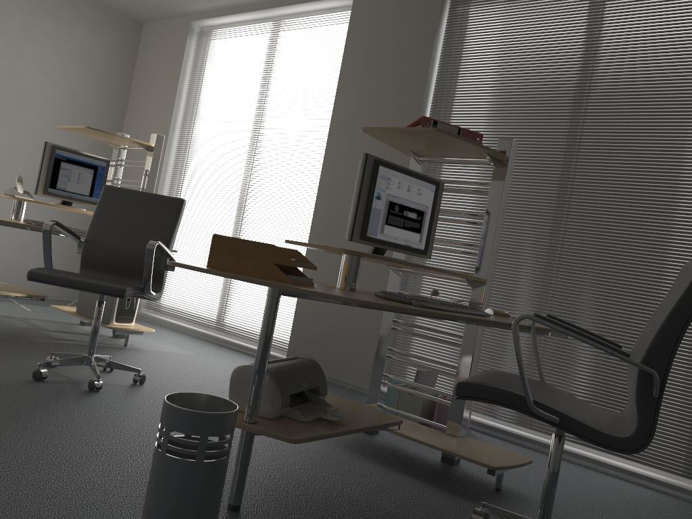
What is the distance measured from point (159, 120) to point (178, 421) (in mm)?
4931

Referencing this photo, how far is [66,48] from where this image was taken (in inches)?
226

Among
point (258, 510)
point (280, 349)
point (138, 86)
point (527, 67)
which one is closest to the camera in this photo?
point (258, 510)

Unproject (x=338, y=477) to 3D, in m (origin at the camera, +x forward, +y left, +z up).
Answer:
(2.36, 0.03, -0.86)

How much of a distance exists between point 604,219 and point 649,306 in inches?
21.5

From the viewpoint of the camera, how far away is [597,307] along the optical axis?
3399 millimetres

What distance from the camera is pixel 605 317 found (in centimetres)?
336

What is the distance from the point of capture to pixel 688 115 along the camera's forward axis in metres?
3.24

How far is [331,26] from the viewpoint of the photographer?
4885 millimetres

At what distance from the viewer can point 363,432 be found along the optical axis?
310 cm

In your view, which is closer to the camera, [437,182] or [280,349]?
[437,182]

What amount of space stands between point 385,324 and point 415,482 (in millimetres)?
869

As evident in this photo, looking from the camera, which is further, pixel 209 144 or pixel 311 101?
pixel 209 144

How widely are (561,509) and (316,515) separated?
1126mm

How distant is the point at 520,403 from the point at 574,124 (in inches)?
93.6

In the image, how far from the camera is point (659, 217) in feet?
10.7

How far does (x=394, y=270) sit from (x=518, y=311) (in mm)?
1043

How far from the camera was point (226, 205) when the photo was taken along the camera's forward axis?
5495 millimetres

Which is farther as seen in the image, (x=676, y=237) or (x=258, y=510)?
(x=676, y=237)

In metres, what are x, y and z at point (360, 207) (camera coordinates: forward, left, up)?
(2.51, -0.06, 0.22)

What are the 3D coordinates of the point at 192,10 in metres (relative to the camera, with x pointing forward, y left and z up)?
(5.73, 1.46, 2.38)

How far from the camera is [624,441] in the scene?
1646 millimetres

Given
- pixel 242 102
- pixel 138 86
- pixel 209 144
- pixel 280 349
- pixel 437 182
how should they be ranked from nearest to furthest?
1. pixel 437 182
2. pixel 280 349
3. pixel 242 102
4. pixel 209 144
5. pixel 138 86
